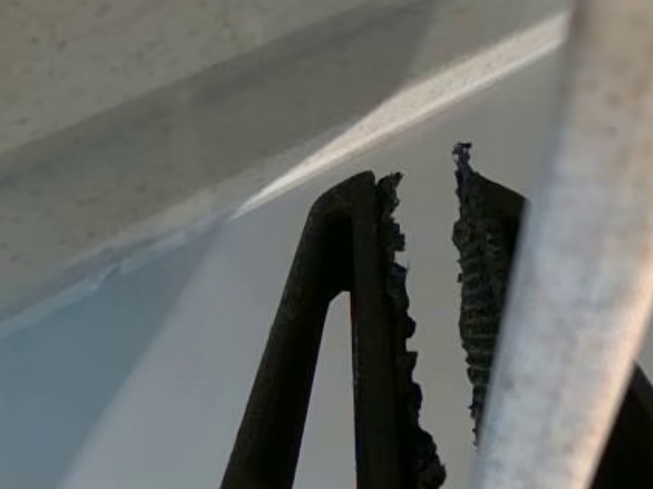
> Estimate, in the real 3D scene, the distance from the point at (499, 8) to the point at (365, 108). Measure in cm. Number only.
9.4
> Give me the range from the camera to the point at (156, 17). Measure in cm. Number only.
33.5
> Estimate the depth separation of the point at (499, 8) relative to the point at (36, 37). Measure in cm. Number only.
12.5
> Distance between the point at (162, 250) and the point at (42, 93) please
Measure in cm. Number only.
6.4
